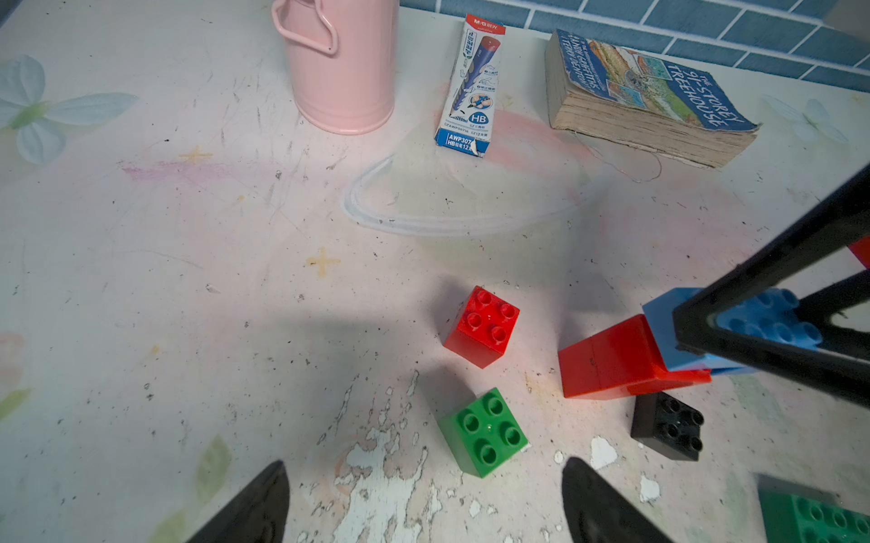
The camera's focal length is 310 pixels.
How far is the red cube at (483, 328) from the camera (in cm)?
17.9
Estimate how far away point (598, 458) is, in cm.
20.4
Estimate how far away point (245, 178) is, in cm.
24.8
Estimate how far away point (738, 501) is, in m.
0.208
